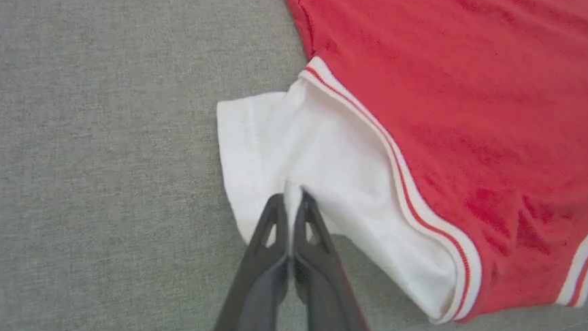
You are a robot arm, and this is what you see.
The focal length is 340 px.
Input: I'm trying to tell which is farther from the camera, the surface at (213,130) or the surface at (86,224).
Output: The surface at (213,130), I'd say.
Input: distance from camera to the surface at (513,254)?
Output: Roughly 170 mm from the viewpoint.
Input: Tell me whether the surface at (502,103) is closer to the camera than the surface at (251,81). Write 1 for yes and 0 for no.
Output: 0
Input: the surface at (504,6) vs the surface at (285,125), which is further away
Output: Probably the surface at (504,6).
